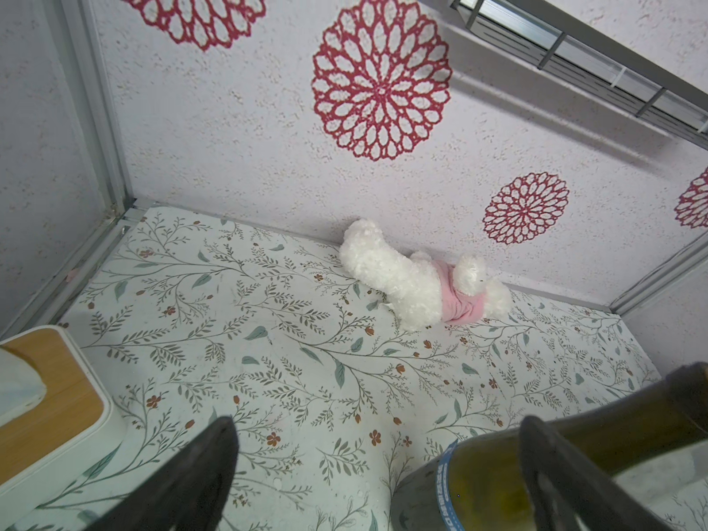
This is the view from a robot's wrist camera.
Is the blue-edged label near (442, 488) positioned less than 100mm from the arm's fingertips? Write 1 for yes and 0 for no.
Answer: 0
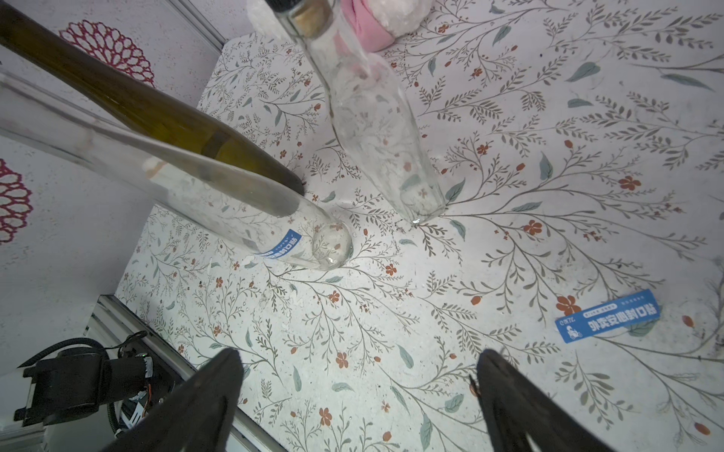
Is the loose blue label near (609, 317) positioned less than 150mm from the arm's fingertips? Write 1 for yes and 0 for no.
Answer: 0
